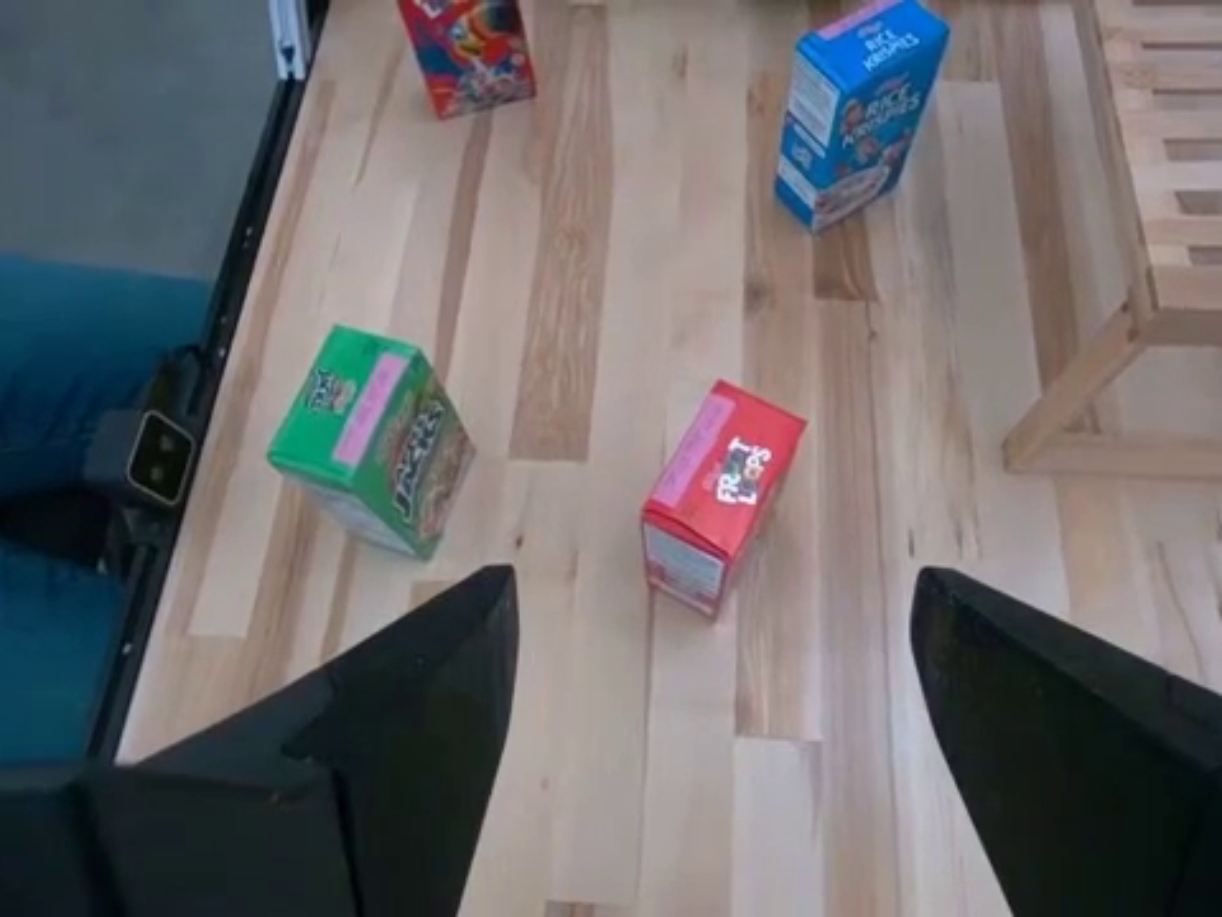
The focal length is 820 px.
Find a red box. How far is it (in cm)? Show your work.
Location: (711, 497)
Edge pixels: (666, 472), (759, 519)
Size in the image = √((759 − 666)² + (519 − 472)²) = 104 px
Actual size ≈ 4.3 cm
Depth = focal length × actual size ÷ size in the image = 820 × 4.3 ÷ 104 = 33.9 cm
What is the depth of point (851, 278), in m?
0.522
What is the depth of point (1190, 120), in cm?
34.2
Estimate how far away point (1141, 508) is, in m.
0.455
